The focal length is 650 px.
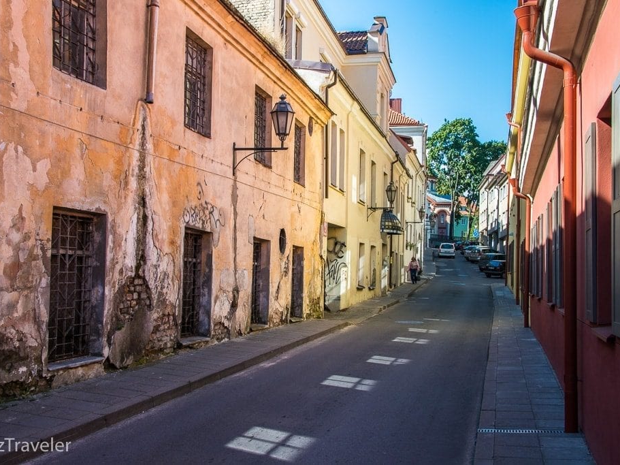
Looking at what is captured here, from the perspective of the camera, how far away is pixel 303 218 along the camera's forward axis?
56.8 feet

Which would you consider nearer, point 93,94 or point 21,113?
point 21,113

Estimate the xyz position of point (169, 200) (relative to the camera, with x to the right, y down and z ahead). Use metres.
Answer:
(-2.16, -0.49, 9.99)

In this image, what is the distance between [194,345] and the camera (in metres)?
10.9

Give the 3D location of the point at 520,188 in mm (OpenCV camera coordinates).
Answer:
(5985, -1259, 18487)

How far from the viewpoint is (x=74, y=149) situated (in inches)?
306

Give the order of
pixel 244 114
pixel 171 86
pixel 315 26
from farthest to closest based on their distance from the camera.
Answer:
pixel 315 26 > pixel 244 114 > pixel 171 86

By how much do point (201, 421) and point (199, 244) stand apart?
5157 mm

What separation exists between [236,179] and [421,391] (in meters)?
5.83

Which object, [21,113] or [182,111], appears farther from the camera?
[182,111]

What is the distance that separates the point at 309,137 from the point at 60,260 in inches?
417

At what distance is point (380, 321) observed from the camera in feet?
61.5

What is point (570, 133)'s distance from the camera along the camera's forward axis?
6437 millimetres

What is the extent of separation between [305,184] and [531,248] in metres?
6.06

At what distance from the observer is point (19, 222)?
6.84 meters

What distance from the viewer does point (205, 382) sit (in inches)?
342

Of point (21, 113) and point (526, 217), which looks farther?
point (526, 217)

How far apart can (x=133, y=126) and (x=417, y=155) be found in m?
42.0

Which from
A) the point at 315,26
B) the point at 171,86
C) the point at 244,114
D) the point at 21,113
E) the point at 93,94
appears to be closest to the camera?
the point at 21,113

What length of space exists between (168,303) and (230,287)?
2.48 meters

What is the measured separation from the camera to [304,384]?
29.5 feet

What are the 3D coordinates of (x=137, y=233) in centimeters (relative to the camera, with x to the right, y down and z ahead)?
(-242, 1, 914)

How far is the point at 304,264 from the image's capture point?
17.3 meters
